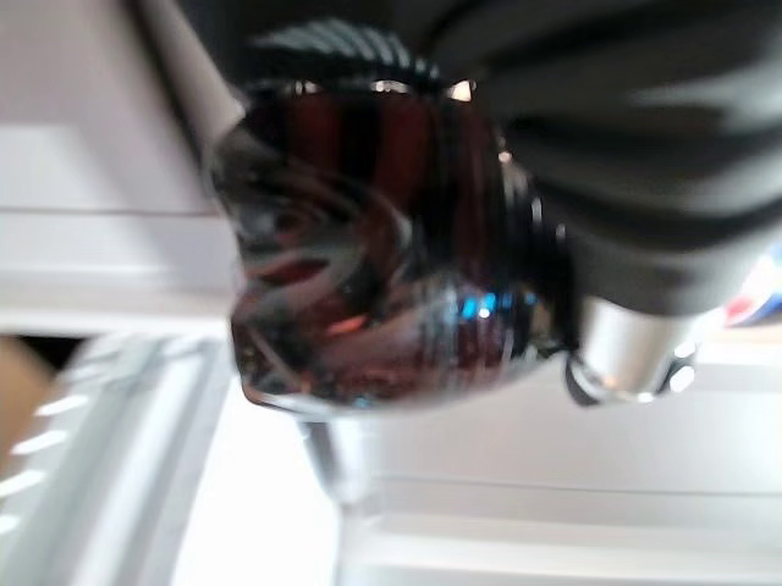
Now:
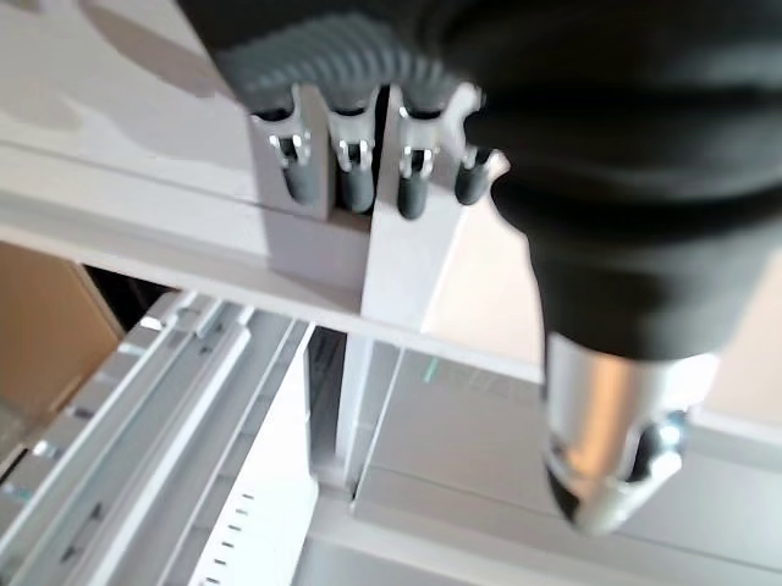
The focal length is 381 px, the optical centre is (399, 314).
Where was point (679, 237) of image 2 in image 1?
on the gripper
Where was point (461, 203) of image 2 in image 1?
hidden
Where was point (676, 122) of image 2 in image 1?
on the gripper
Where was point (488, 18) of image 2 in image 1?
on the gripper
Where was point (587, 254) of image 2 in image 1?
on the gripper
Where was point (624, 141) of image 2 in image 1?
on the gripper
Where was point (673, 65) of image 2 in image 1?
on the gripper
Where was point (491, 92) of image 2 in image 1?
on the gripper
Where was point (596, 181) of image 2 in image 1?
on the gripper
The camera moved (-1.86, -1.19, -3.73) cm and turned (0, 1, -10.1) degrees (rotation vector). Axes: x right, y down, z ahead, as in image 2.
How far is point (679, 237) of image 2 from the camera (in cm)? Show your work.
Same point in image 1: it moves with the camera, so can't triangulate
Depth by eye ≈ 5.0 cm
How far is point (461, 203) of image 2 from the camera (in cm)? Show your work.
Same point in image 1: hidden, so can't triangulate
Depth by eye ≈ 15.1 cm
